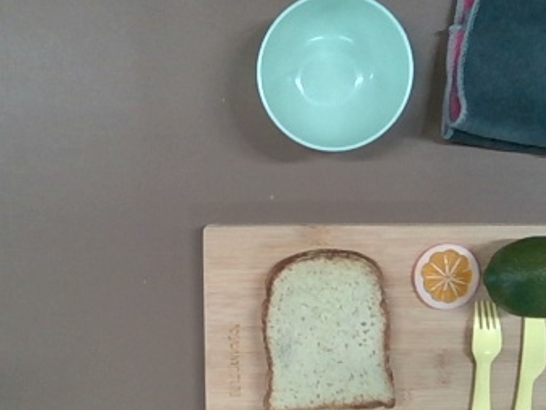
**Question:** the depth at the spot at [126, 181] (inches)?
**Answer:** 22 in.

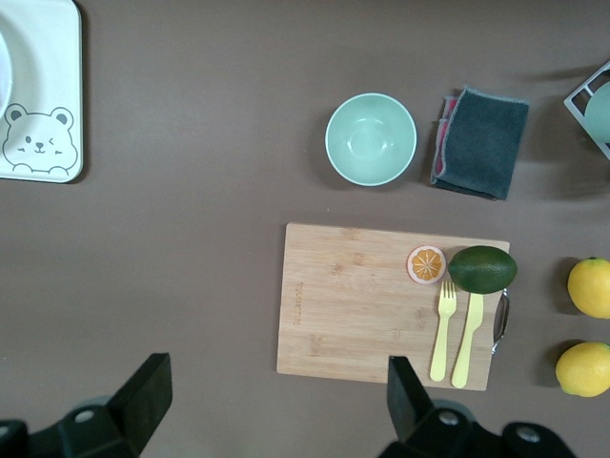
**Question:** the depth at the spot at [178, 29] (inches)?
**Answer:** 21 in.

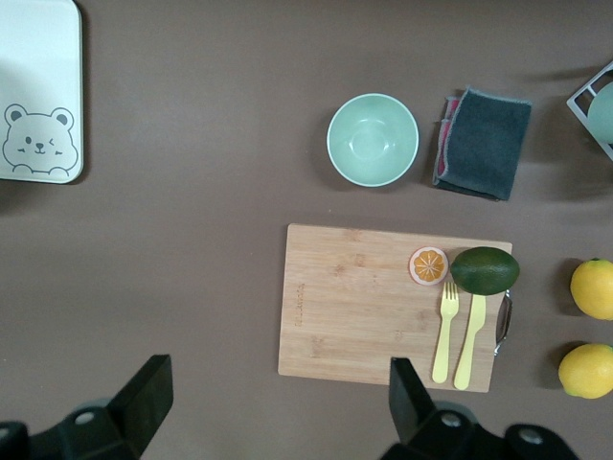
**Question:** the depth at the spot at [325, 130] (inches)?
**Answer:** 21 in.

